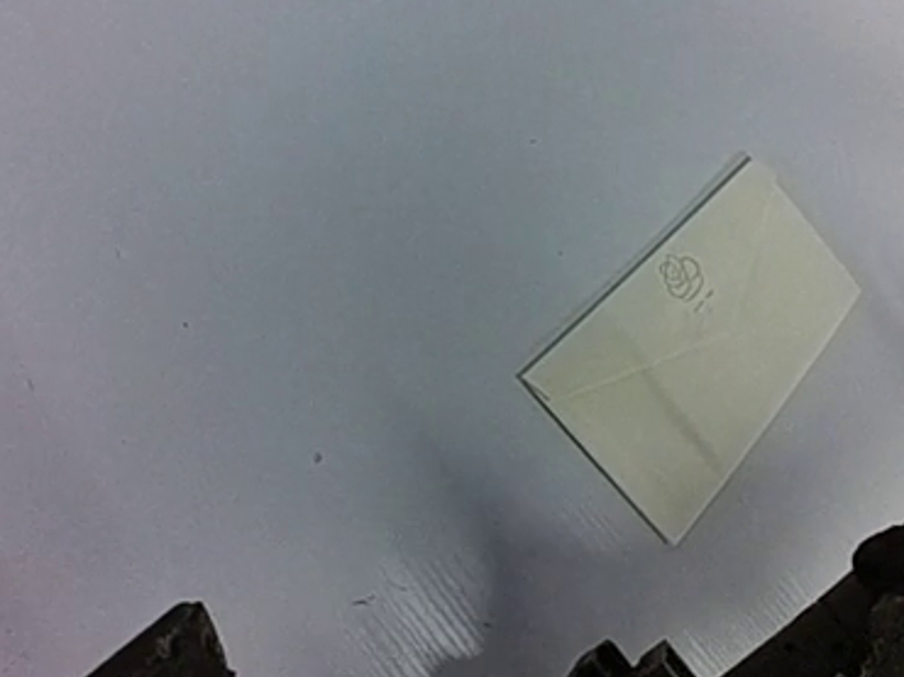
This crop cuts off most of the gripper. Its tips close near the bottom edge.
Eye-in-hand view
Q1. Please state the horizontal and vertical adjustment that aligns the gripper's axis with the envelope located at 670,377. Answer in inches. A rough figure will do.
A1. Go 2 in right and 6 in down.

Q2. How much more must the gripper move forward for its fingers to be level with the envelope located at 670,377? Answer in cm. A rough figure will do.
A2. Estimated 28 cm.

